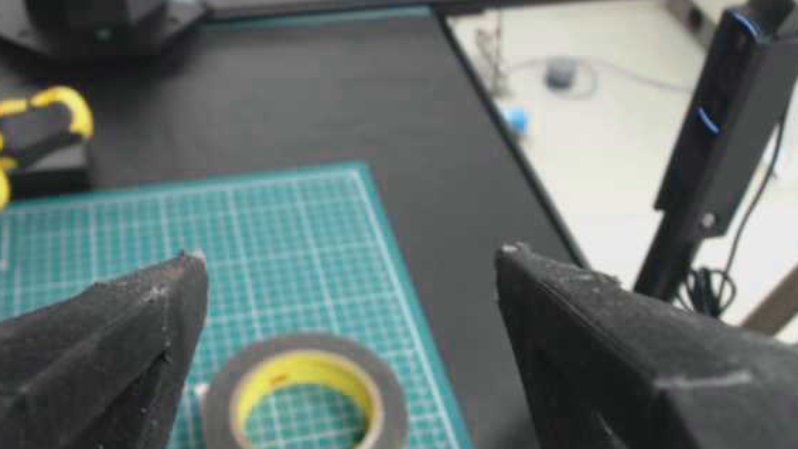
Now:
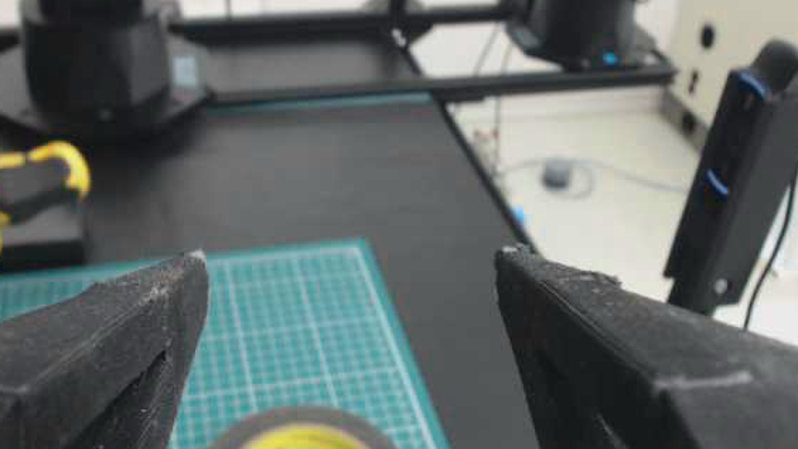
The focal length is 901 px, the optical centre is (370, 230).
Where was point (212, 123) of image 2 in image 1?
[212, 40]
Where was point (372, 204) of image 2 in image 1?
[372, 125]
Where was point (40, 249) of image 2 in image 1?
[45, 176]
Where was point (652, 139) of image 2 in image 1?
[658, 36]
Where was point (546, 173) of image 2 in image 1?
[549, 73]
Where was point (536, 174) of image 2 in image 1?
[540, 74]
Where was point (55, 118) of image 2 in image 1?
[54, 38]
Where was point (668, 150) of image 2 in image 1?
[672, 49]
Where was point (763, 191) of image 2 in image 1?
[753, 131]
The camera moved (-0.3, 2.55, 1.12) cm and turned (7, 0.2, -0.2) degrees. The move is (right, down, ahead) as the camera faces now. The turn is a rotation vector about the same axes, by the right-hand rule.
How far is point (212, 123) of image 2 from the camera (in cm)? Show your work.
Same point in image 1: (212, 40)
Lens distortion: small
Without the rotation = (212, 40) rotated by (-7, -0.2, 0.2) degrees = (212, 152)
Disparity in y = 152 − 123 = 29 px
Pixels from centre = 152 − 230 = -78 px
Depth = (focal length × move down − pixels from centre × move ahead) / disparity = (901 × 2.55 − (-78) × 1.12) / 29 = (2297.55 − (-87.36)) / 29 = 2384.91 / 29 = 82.2 cm
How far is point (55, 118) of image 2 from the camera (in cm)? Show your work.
Same point in image 1: (54, 38)
Lens distortion: small
Without the rotation = (54, 38) rotated by (-7, -0.2, 0.2) degrees = (57, 149)
Disparity in y = 149 − 118 = 31 px
Pixels from centre = 149 − 230 = -81 px
Depth = (focal length × move down − pixels from centre × move ahead) / disparity = (901 × 2.55 − (-81) × 1.12) / 31 = (2297.55 − (-90.72)) / 31 = 2388.27 / 31 = 77.0 cm
